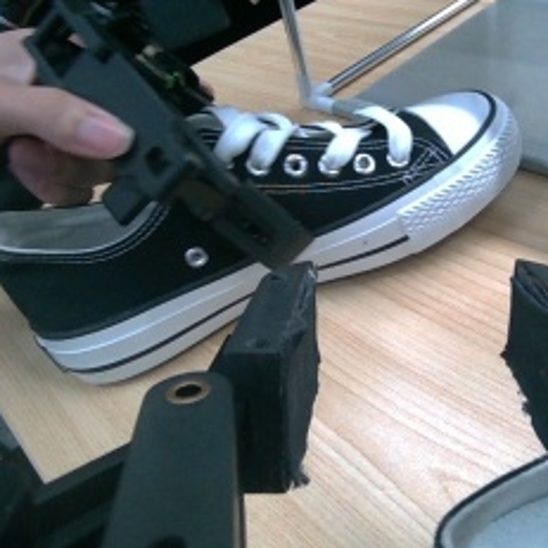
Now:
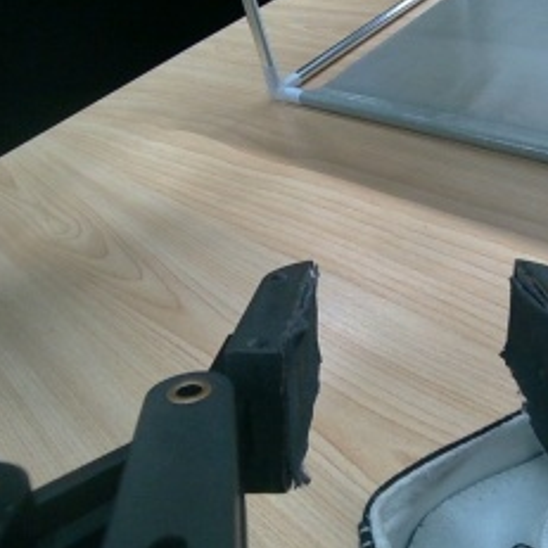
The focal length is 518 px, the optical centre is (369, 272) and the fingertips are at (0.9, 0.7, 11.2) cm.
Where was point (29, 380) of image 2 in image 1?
[63, 379]
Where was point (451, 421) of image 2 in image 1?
[486, 440]
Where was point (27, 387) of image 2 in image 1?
[60, 386]
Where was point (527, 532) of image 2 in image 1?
out of view
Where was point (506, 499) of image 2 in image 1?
out of view
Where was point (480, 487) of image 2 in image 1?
[524, 511]
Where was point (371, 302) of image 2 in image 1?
[405, 317]
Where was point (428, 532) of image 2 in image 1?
out of view
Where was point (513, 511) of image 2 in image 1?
out of view
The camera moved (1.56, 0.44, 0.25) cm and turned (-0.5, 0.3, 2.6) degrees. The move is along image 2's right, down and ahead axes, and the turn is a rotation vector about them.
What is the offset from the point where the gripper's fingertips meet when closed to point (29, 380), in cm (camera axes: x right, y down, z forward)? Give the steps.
Same point in image 1: (63, 379)
Lens distortion: small
Corrected for the turn = (63, 379) rotated by (0.5, -0.3, -2.6) degrees = (65, 388)
Parallax in x = 65 - 29 = 36 px
Pixels from centre = 65 - 369 = -304 px
Depth = (focal length * move right - pixels from centre * move ahead) / parallax = (518 * 1.56 - (-304) * 0.25) / 36 = (808.08 - (-76)) / 36 = 884.08 / 36 = 24.6 cm
Right of the camera: about -16.3 cm
Down from the camera: about 5.2 cm
Offset = (right, down, depth) - fingertips = (-16.3, 5.2, 24.6) - (0.9, 0.7, 11.2) = (-17.2, 4.5, 13.4) cm
Between the fingers? no
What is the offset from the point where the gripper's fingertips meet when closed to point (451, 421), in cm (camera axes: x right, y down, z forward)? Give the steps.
Same point in image 1: (486, 440)
Lens distortion: small
Corrected for the turn = (486, 440) rotated by (0.5, -0.3, -2.6) degrees = (490, 429)
Parallax in x = 490 - 451 = 39 px
Pixels from centre = 490 - 369 = 121 px
Depth = (focal length * move right - pixels from centre * move ahead) / parallax = (518 * 1.56 - 121 * 0.25) / 39 = (808.08 - 30.25) / 39 = 777.83 / 39 = 19.9 cm
Right of the camera = (x - centre x) * depth / focal length = (451 - 369) * 19.9 / 518 = 3.2 cm
Down from the camera = (y - centre y) * depth / focal length = (421 - 272) * 19.9 / 518 = 5.7 cm
Offset = (right, down, depth) - fingertips = (3.2, 5.7, 19.9) - (0.9, 0.7, 11.2) = (2.3, 5.0, 8.7) cm
Between the fingers? no
